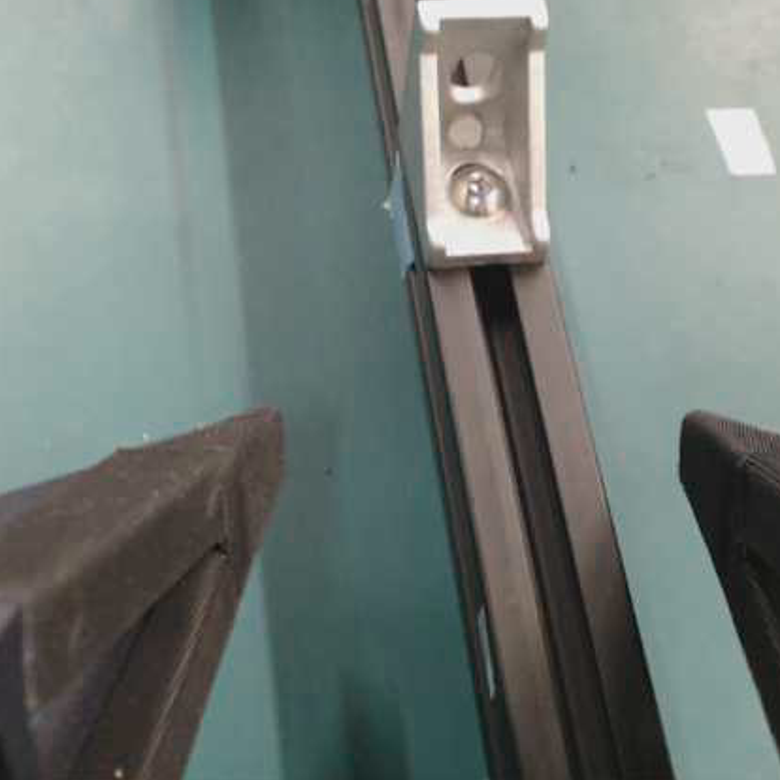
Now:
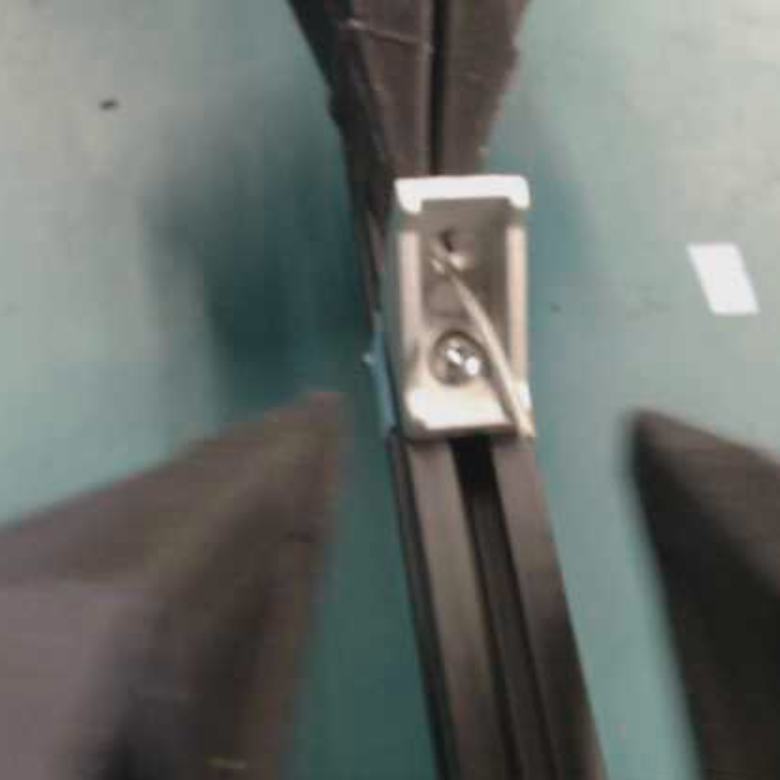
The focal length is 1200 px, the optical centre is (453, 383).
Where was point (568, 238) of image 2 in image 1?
[584, 100]
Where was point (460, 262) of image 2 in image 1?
[479, 92]
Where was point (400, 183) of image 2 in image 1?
[420, 4]
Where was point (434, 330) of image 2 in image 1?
[454, 161]
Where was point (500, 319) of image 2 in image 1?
[520, 148]
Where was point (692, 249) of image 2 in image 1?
[709, 113]
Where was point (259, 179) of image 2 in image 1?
[273, 41]
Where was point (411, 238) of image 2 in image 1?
[431, 60]
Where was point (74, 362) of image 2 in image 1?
[91, 216]
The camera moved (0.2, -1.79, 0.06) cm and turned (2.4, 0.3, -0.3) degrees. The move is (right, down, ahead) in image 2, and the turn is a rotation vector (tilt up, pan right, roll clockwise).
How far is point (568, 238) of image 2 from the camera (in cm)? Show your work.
Match in image 1: (584, 100)
Lens distortion: small
Corrected for the turn = (584, 100) rotated by (-2.4, -0.3, 0.3) degrees = (578, 153)
Disparity in y = 153 − 238 = -85 px
Pixels from centre = 153 − 383 = -230 px
Depth = (focal length × move down − pixels from centre × move ahead) ÷ disparity = (1200 × (-1.79) − (-230) × 0.06) ÷ (-85) = (-2148 − (-13.8)) ÷ (-85) = -2134.2 ÷ (-85) = 25.1 cm
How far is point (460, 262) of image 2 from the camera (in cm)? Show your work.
Match in image 1: (479, 92)
Lens distortion: small
Corrected for the turn = (479, 92) rotated by (-2.4, -0.3, 0.3) degrees = (474, 145)
Disparity in y = 145 − 262 = -117 px
Pixels from centre = 145 − 383 = -238 px
Depth = (focal length × move down − pixels from centre × move ahead) ÷ disparity = (1200 × (-1.79) − (-238) × 0.06) ÷ (-117) = (-2148 − (-14.28)) ÷ (-117) = -2133.72 ÷ (-117) = 18.2 cm
